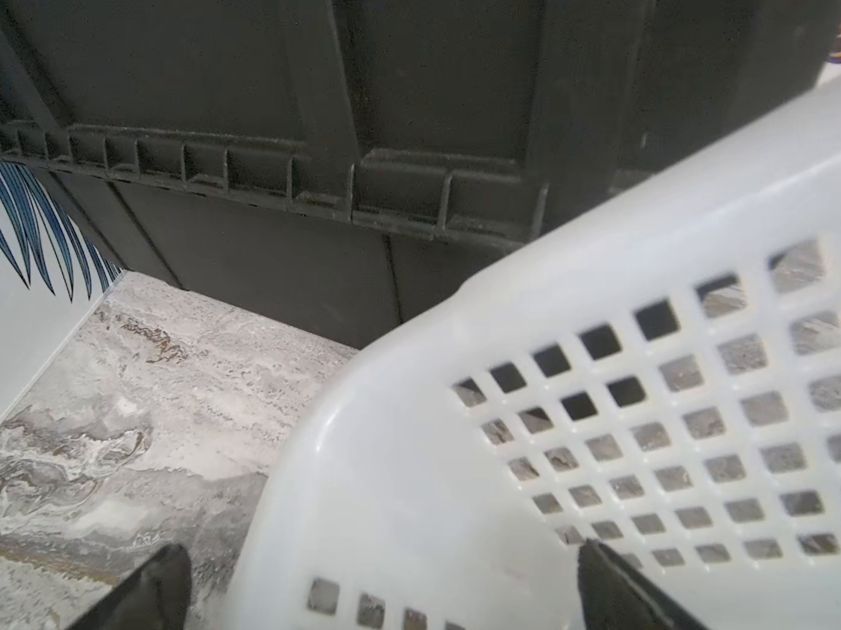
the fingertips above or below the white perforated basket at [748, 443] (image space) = below
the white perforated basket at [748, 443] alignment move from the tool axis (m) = right by 0.085, up by 0.025
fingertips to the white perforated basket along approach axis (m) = 0.012
